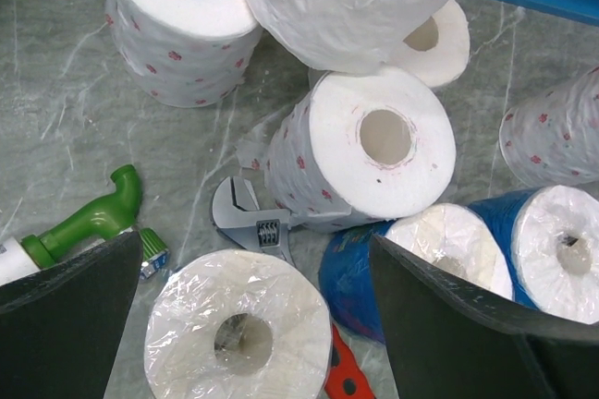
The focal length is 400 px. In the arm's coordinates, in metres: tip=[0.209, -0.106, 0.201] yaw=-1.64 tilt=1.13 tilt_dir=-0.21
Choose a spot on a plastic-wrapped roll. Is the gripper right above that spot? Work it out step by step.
Plastic-wrapped roll: pixel (555, 230)
Where the gripper would land: (214, 257)
Error right in the image ≈ 0.261 m
Error up in the image ≈ 0.028 m
Image right, in the arm's axes = (cos(yaw), sin(yaw)) = (cos(-1.64), sin(-1.64)) = (-0.069, -0.998)
Image up, in the arm's axes = (-sin(yaw), cos(yaw)) = (0.998, -0.069)
Move = error right * image right + error up * image up = 0.261 * (-0.069, -0.998) + 0.028 * (0.998, -0.069) = (0.010, -0.262) m
New position = tip + move = (0.209, -0.106) + (0.010, -0.262) = (0.219, -0.368) m
Distance to move = sqrt(0.010^2 + (-0.262)^2) = 0.262 m
Lined up (within 0.02 m)? 0.262 >= 0.02, so no
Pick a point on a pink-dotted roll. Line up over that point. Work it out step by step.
Pink-dotted roll: pixel (185, 29)
Where the gripper would land: (214, 257)
Error right in the image ≈ -0.027 m
Error up in the image ≈ 0.137 m
Image right, in the arm's axes = (cos(yaw), sin(yaw)) = (cos(-1.64), sin(-1.64)) = (-0.069, -0.998)
Image up, in the arm's axes = (-sin(yaw), cos(yaw)) = (0.998, -0.069)
Move = error right * image right + error up * image up = -0.027 * (-0.069, -0.998) + 0.137 * (0.998, -0.069) = (0.139, 0.017) m
New position = tip + move = (0.209, -0.106) + (0.139, 0.017) = (0.348, -0.089) m
Distance to move = sqrt(0.139^2 + 0.017^2) = 0.140 m
Already lined up (within 0.02 m)? 0.140 >= 0.02, so no
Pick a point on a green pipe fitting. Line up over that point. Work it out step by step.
Green pipe fitting: pixel (105, 216)
Where the gripper would land: (214, 257)
Error right in the image ≈ -0.069 m
Error up in the image ≈ 0.033 m
Image right, in the arm's axes = (cos(yaw), sin(yaw)) = (cos(-1.64), sin(-1.64)) = (-0.069, -0.998)
Image up, in the arm's axes = (-sin(yaw), cos(yaw)) = (0.998, -0.069)
Move = error right * image right + error up * image up = -0.069 * (-0.069, -0.998) + 0.033 * (0.998, -0.069) = (0.038, 0.067) m
New position = tip + move = (0.209, -0.106) + (0.038, 0.067) = (0.247, -0.039) m
Distance to move = sqrt(0.038^2 + 0.067^2) = 0.077 m
Already lined up (within 0.02 m)? 0.077 >= 0.02, so no
